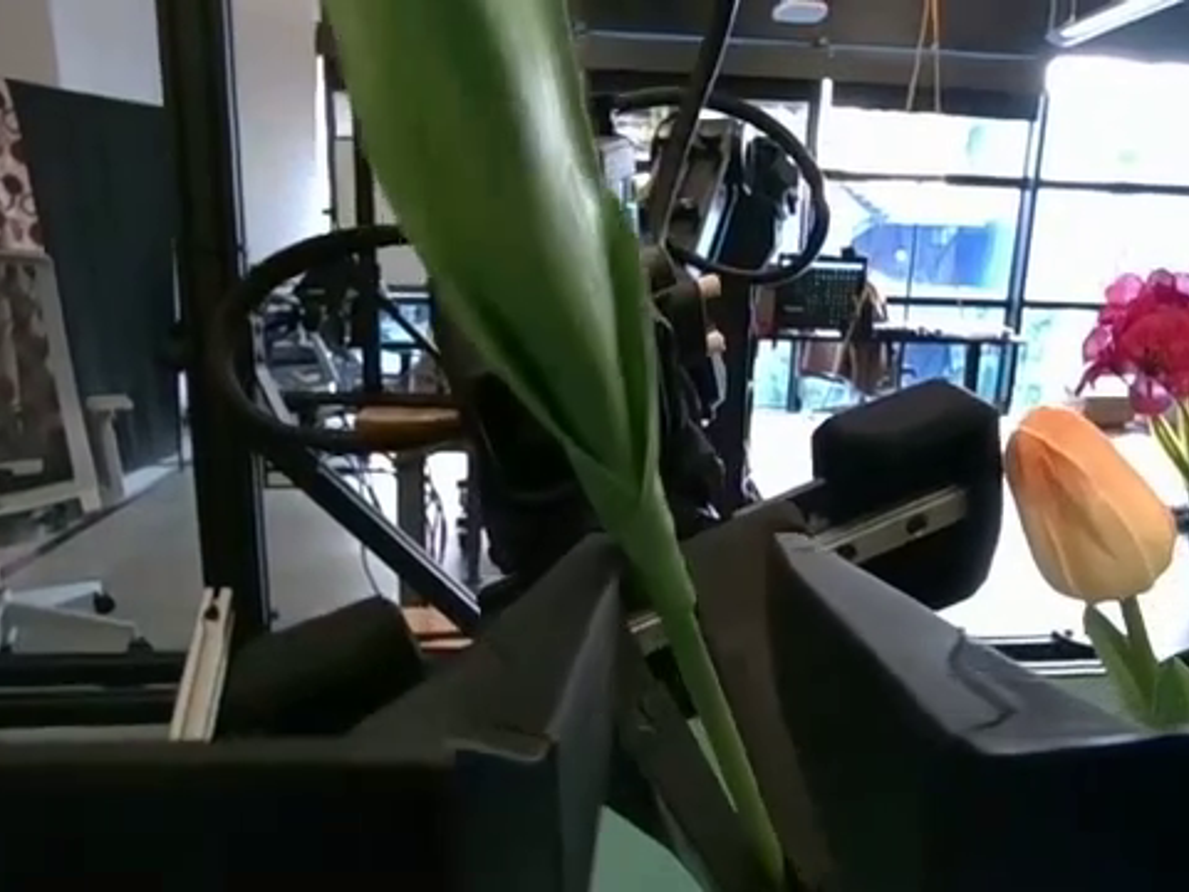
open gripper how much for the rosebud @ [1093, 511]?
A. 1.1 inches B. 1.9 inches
A
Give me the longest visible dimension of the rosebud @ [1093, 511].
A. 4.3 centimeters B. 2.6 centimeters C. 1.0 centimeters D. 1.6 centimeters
A
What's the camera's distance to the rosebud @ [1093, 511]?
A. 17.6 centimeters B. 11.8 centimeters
A
